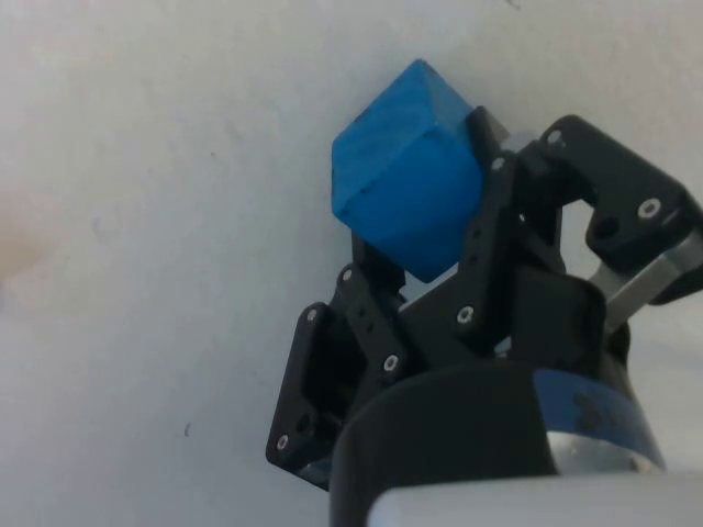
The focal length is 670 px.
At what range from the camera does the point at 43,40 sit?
0.948 ft

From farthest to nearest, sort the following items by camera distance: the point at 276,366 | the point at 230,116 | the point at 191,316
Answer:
the point at 276,366, the point at 191,316, the point at 230,116

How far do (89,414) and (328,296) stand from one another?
0.20 m

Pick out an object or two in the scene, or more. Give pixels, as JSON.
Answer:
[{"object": "blue cube", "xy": [405, 199]}]

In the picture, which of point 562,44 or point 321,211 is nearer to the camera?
point 562,44

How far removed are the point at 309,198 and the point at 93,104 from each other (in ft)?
0.35

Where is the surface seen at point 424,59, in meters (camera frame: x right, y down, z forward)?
(0.030, -0.092, 0.287)

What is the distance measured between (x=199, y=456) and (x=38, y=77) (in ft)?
0.94

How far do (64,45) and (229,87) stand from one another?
0.07m

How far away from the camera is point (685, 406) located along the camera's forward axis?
1.417 ft

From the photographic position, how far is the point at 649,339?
39.5cm

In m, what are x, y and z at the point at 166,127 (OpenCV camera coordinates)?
(-0.087, -0.069, 0.314)

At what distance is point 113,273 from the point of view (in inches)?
14.68

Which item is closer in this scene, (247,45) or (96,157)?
(247,45)

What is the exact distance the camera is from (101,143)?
32.0cm

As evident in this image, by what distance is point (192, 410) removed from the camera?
1.476 feet

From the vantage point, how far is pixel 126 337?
40.6 cm

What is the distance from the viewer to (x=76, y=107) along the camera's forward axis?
0.31 meters
